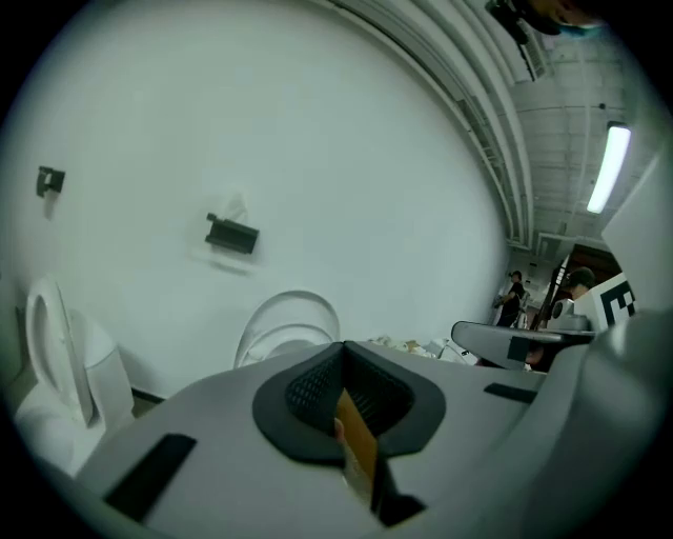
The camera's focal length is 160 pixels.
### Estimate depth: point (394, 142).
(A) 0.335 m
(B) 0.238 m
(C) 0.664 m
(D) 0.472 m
(C) 0.664 m

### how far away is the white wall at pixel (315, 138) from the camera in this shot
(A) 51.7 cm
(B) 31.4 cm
(A) 51.7 cm

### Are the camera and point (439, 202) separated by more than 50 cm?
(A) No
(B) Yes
(B) Yes

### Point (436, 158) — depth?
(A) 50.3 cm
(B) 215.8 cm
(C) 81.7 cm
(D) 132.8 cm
(C) 81.7 cm

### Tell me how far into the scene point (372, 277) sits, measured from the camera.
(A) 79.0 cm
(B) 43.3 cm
(A) 79.0 cm

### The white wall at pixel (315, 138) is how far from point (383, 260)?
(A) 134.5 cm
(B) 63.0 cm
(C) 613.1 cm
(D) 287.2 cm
(B) 63.0 cm

